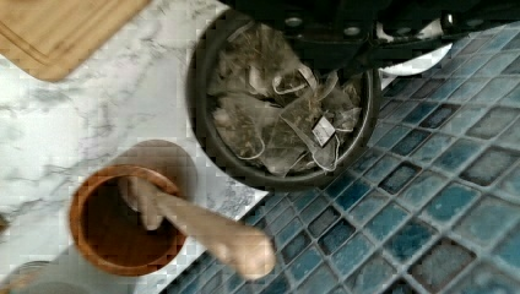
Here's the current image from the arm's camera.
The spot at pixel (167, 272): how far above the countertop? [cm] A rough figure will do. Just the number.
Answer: 0
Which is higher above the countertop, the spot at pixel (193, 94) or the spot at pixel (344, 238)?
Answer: spot at pixel (344, 238)
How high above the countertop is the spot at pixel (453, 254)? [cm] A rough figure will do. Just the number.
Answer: 26
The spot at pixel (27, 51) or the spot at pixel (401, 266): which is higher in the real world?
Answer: spot at pixel (401, 266)
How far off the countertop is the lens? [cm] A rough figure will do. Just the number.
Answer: 43
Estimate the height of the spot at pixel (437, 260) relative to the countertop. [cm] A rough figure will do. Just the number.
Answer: 25
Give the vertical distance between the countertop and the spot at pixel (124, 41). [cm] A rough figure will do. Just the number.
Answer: 0
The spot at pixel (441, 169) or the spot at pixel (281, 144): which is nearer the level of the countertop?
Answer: spot at pixel (281, 144)
